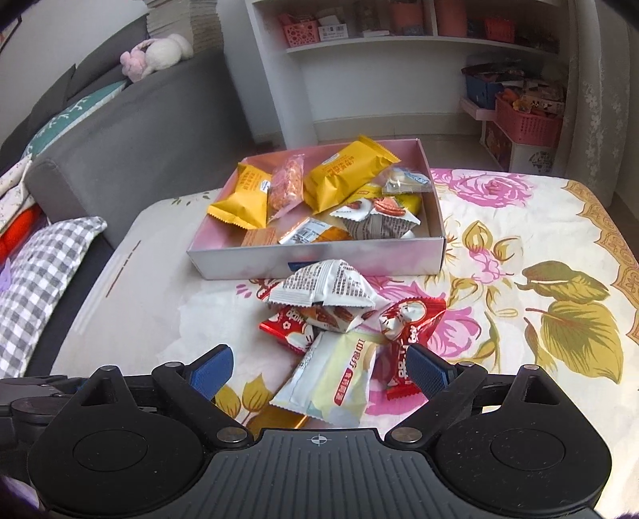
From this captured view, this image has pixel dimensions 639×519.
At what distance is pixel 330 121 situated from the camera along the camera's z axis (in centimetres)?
111.0

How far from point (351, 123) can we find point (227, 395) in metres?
1.157

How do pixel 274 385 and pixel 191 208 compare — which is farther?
pixel 191 208

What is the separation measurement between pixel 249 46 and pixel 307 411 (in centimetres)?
116.9

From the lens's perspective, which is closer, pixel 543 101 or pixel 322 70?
pixel 543 101

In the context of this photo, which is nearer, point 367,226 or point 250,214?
point 367,226

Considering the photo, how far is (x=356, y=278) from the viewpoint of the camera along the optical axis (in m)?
0.210

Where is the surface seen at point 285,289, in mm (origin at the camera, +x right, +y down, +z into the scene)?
(-25, 9, 220)

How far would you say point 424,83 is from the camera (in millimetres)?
925

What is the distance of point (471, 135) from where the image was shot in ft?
3.414

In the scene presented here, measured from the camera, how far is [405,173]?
0.968 feet

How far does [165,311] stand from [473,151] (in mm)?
1137

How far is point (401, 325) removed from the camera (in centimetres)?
20.3

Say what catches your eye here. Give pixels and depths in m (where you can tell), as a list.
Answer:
- white triangular nut pouch (324, 290): 0.209 m
- checked cushion (44, 272)

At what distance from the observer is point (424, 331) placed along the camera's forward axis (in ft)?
0.645

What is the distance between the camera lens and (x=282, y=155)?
393 millimetres

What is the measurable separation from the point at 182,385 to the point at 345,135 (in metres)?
1.246

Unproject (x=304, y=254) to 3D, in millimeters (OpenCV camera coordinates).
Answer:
(-13, -20, 263)
